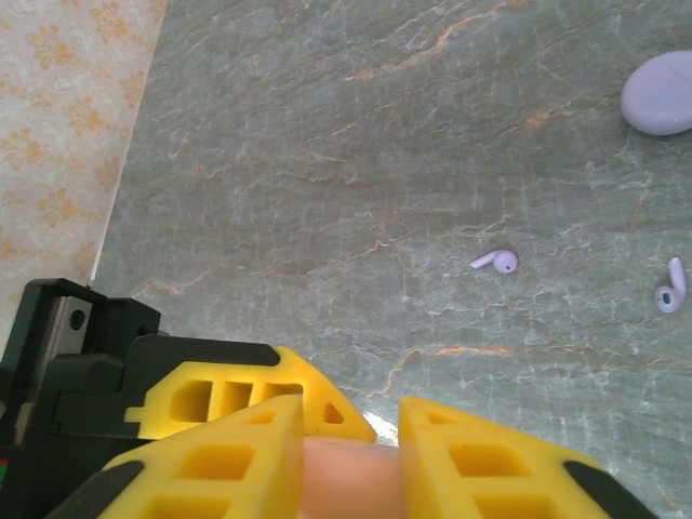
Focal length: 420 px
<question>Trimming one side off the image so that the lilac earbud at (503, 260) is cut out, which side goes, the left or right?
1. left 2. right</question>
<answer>2</answer>
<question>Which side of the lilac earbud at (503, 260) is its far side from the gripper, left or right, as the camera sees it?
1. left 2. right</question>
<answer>2</answer>
